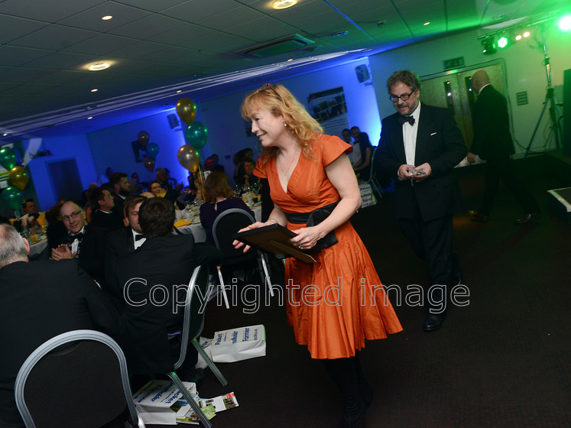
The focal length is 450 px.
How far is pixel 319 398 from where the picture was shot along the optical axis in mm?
2506

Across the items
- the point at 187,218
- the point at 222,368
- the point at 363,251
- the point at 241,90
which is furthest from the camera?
the point at 241,90

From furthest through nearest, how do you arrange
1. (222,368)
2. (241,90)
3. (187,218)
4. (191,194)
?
1. (241,90)
2. (191,194)
3. (187,218)
4. (222,368)

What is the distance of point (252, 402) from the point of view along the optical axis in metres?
2.61

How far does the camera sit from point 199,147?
298 inches

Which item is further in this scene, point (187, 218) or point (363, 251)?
point (187, 218)

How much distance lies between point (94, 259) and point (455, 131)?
2794 mm

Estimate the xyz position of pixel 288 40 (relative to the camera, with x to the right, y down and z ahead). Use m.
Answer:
(0.04, -2.48, 6.41)

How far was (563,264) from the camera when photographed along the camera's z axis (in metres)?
3.61

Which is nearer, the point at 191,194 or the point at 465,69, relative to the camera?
the point at 191,194

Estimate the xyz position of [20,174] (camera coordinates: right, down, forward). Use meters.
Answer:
(-4.70, -0.70, 8.08)

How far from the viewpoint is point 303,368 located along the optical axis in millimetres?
2877

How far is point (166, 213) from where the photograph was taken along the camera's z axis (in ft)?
8.56

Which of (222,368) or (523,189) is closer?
(222,368)

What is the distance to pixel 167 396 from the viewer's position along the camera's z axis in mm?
2657

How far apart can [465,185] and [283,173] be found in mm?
7231

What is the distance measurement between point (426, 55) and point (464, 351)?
9.09 m

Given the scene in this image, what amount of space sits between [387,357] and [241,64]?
6409mm

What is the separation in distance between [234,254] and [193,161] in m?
3.34

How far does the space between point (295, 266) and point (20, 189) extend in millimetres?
7965

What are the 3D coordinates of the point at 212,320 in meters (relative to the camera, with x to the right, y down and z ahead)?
(-0.65, 0.96, 4.07)

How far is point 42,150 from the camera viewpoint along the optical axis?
1343 centimetres

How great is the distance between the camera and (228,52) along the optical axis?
667 centimetres
